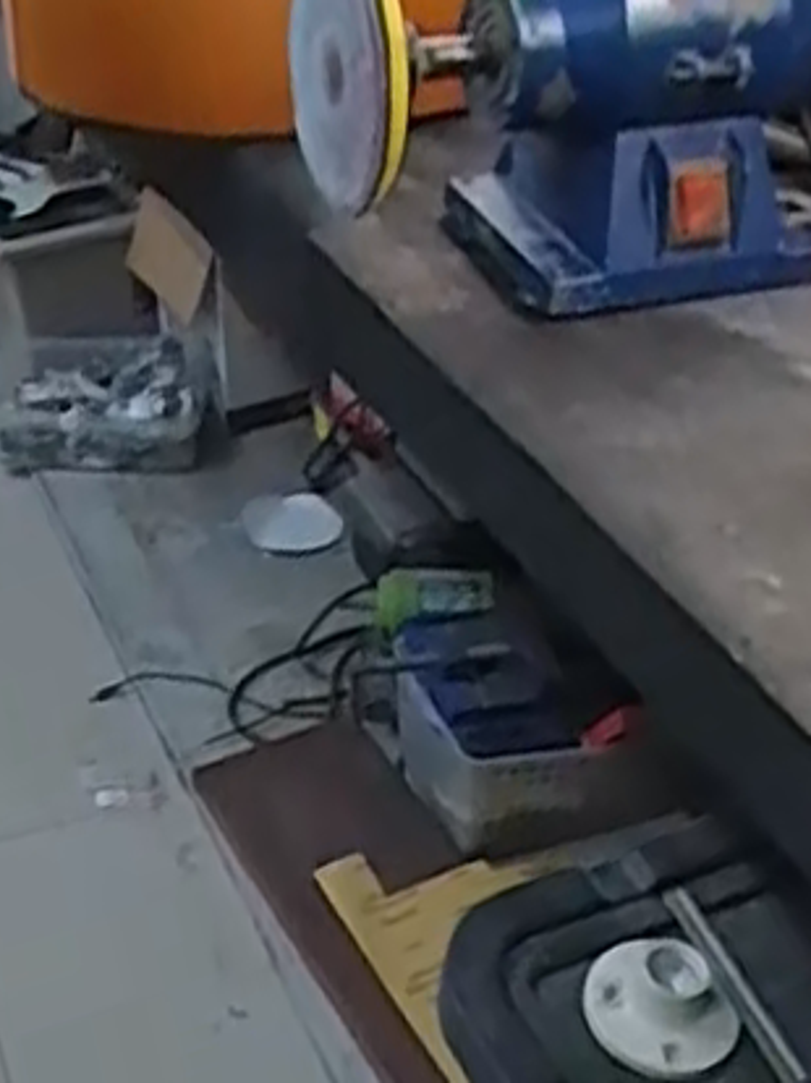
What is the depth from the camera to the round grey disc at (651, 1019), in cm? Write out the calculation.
Edges: (582, 1011), (737, 1011)
Physical size across the line of sight: about 8.4 cm
Apparent size = 737 - 582 = 155 px
Focal length: about 1530 px
Depth = focal length * physical size / apparent size = 1530 * 8.4 / 155 = 82.9 cm
